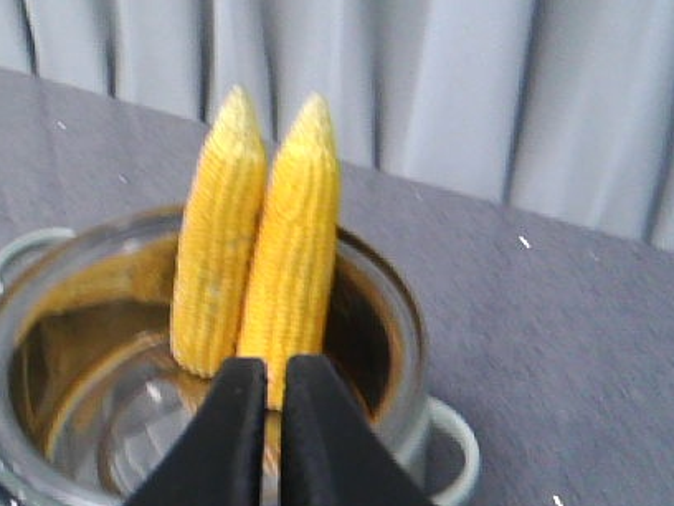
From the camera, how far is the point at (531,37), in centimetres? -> 68.8
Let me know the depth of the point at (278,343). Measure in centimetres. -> 46.6
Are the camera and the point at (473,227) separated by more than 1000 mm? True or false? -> False
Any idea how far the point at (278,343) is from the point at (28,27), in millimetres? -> 672
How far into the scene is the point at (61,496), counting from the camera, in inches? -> 13.7
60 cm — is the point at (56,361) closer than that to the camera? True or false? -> True
